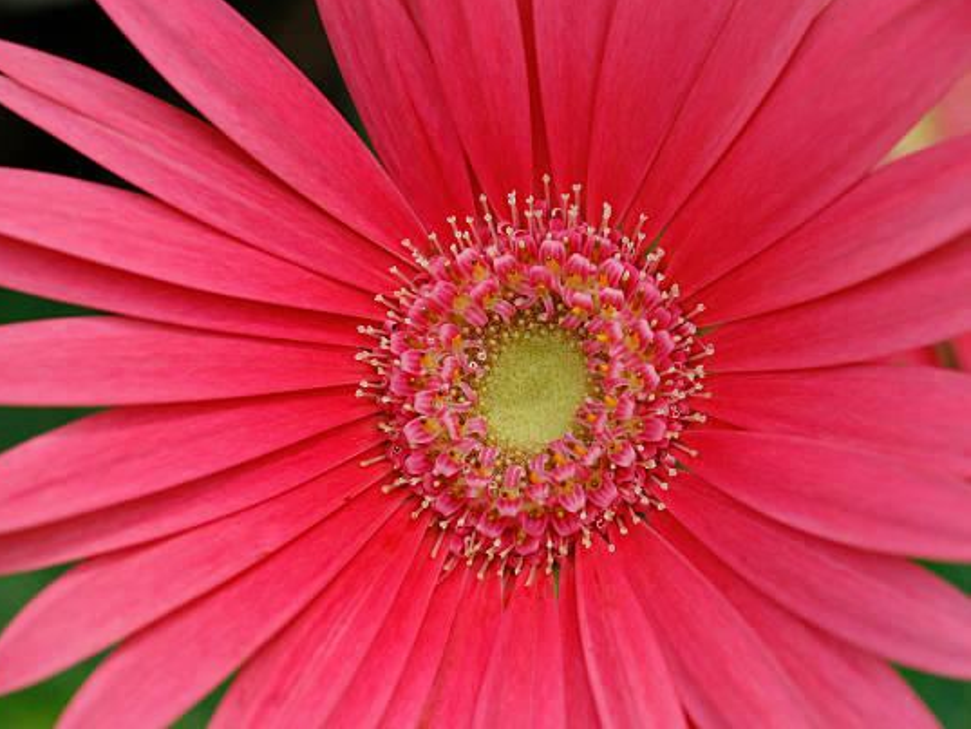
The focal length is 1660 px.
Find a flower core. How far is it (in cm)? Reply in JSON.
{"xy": [536, 382], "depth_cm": 14.4}
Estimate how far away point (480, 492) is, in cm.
14.1
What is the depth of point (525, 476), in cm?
14.3
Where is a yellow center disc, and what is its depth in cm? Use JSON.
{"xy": [532, 388], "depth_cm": 14.4}
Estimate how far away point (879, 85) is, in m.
0.114
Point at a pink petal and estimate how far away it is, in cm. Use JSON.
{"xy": [123, 234], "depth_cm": 12.2}
